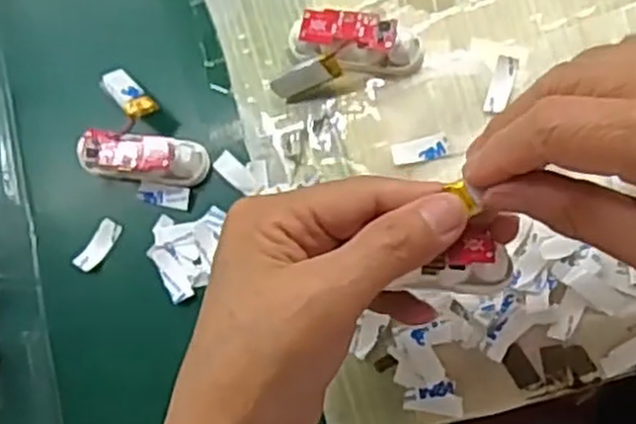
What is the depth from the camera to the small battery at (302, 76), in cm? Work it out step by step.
Edges: (278, 96), (338, 61)
Physical span across the view ≈ 3.2 cm
Apparent span = sqrt((338 - 278)^2 + (96 - 61)^2) = 69 px
Focal length ≈ 760 px
Distance = focal length * physical span / apparent span = 760 * 3.2 / 69 = 35.2 cm
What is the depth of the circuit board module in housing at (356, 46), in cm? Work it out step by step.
Edges: (289, 34), (422, 50)
Physical span across the view ≈ 6.2 cm
Apparent span = sqrt((422 - 289)^2 + (50 - 34)^2) = 134 px
Distance = focal length * physical span / apparent span = 760 * 6.2 / 134 = 35.2 cm
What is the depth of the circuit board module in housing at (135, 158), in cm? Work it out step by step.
Edges: (76, 151), (211, 166)
Physical span across the view ≈ 6.4 cm
Apparent span = sqrt((211 - 76)^2 + (166 - 151)^2) = 136 px
Distance = focal length * physical span / apparent span = 760 * 6.4 / 136 = 35.8 cm
